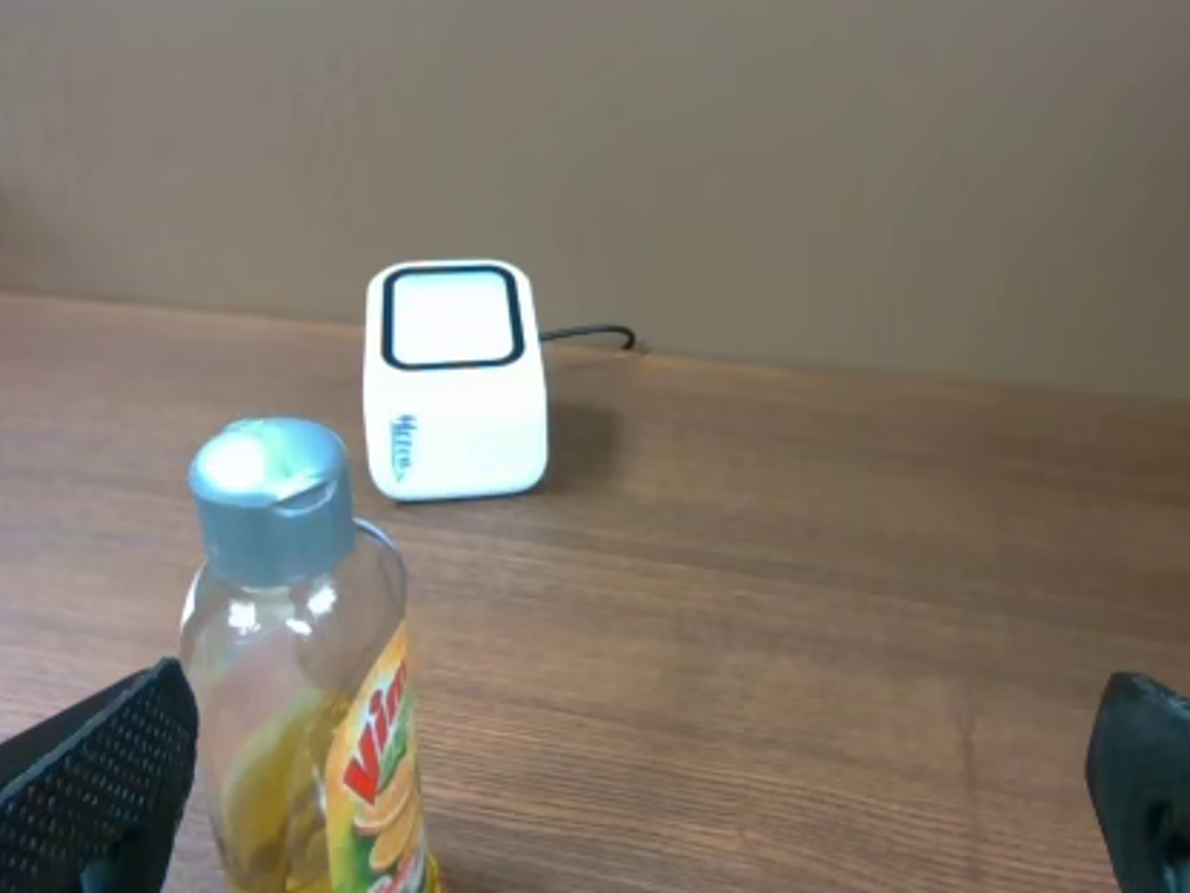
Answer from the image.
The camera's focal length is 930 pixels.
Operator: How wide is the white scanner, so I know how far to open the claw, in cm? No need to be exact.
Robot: Around 9 cm across.
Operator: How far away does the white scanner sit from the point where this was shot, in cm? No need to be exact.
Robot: Roughly 45 cm from the viewpoint.
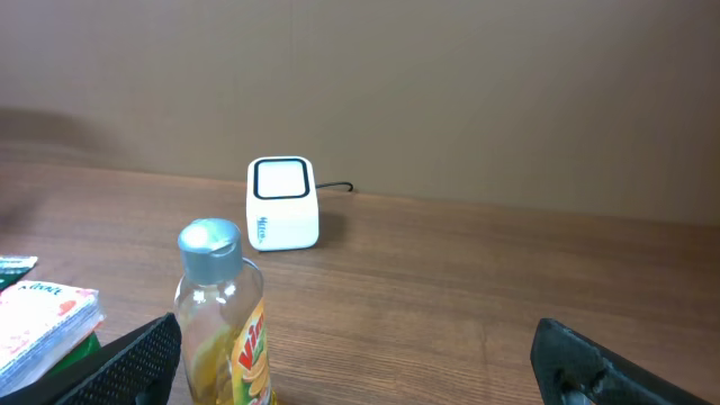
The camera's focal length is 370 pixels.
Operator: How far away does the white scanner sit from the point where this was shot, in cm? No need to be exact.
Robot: Roughly 46 cm from the viewpoint.
